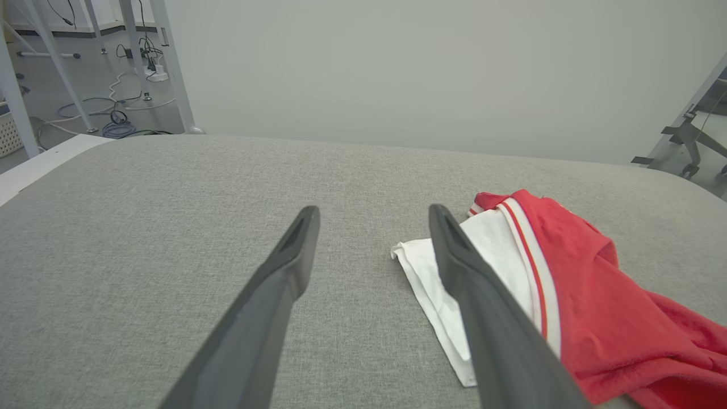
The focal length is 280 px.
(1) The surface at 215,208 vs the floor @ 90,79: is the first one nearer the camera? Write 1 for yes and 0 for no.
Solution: 1
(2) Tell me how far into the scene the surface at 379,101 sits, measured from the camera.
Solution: I'd say 61.1 centimeters.
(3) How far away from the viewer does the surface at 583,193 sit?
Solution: Roughly 37.6 centimeters.
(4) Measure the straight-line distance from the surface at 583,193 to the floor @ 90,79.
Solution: 219.7 centimeters or so.
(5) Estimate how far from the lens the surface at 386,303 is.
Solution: 21.4 centimeters, roughly.
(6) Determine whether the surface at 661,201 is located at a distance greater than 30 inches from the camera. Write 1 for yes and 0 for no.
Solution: 0
